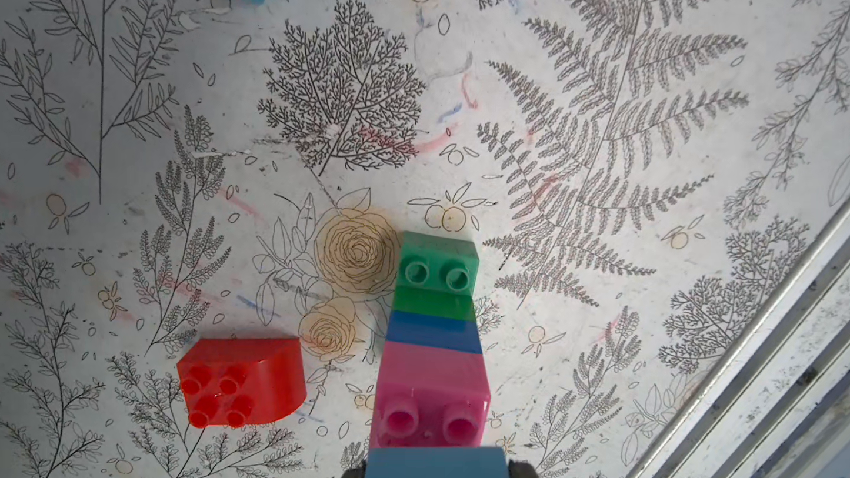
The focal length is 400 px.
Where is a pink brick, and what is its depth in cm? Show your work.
Location: (435, 395)
Edge pixels: (376, 393), (487, 409)
Apparent size = √((487 - 376)² + (409 - 393)²) = 112 px
Real size ≈ 3.0 cm
Depth = focal length · real size / apparent size = 400 · 3.0 / 112 = 10.7 cm
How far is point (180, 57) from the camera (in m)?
0.15
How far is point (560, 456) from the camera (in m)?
0.21
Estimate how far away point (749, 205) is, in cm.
17.0
